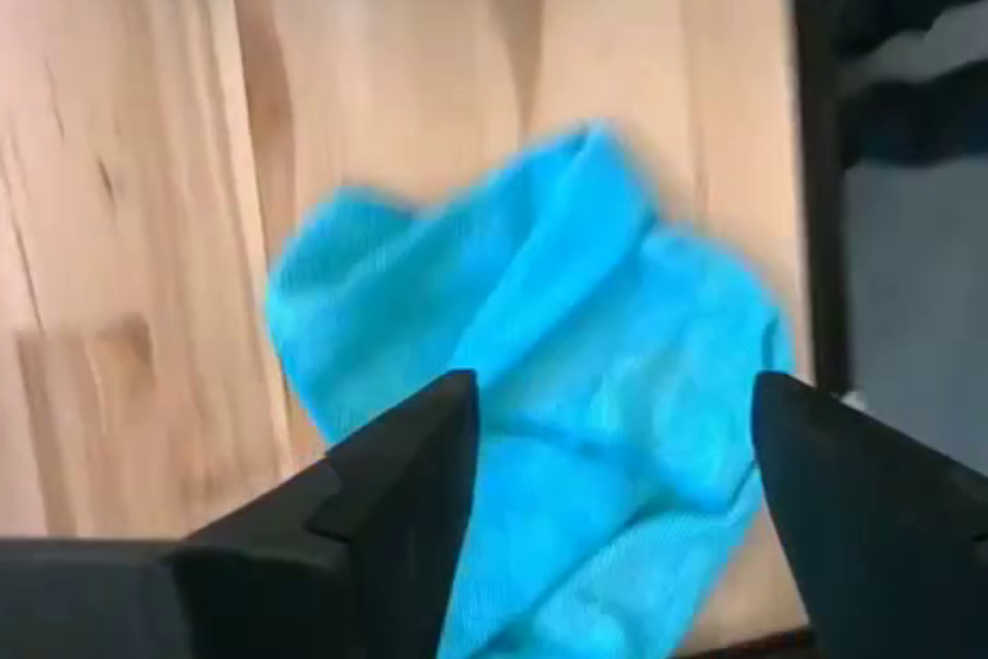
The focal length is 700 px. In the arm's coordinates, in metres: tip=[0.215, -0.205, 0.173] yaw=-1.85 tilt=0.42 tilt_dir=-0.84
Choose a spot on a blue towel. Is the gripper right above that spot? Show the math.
Blue towel: at (529, 283)
Where the gripper would land: (488, 336)
Offset right in the image ~ 0.017 m
Offset up in the image ~ 0.020 m
Image right, in the arm's axes = (cos(yaw), sin(yaw)) = (cos(-1.85), sin(-1.85)) = (-0.276, -0.961)
Image up, in the arm's axes = (-sin(yaw), cos(yaw)) = (0.961, -0.276)
Move = offset right * image right + offset up * image up = 0.017 * (-0.276, -0.961) + 0.020 * (0.961, -0.276) = (0.015, -0.022) m
New position = tip + move = (0.215, -0.205) + (0.015, -0.022) = (0.230, -0.227) m
Length of the move = sqrt(0.015**2 + (-0.022)**2) = 0.027 m
Lined up (within 0.02 m)? 0.027 >= 0.02, so no
